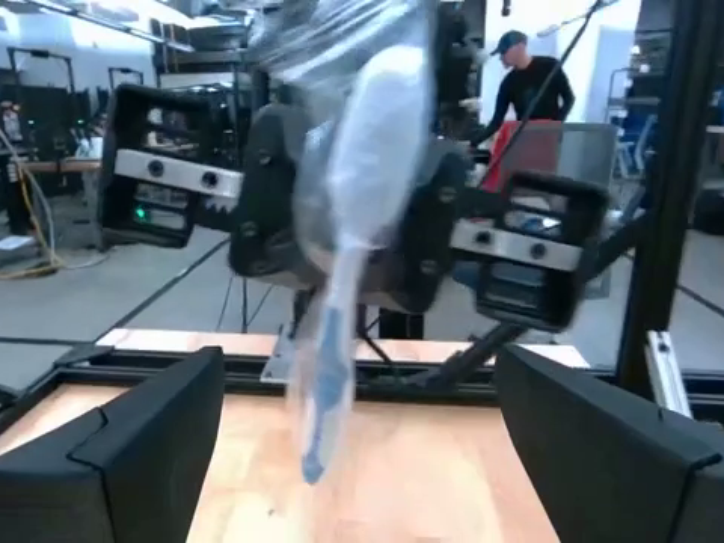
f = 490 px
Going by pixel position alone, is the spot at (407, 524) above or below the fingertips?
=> Below.
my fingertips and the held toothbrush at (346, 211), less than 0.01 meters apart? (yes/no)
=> No.
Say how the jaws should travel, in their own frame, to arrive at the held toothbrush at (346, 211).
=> Left by 0.003 meters; up by 0.032 meters; forward by 0.010 meters.
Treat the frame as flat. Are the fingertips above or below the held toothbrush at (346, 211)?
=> Below.
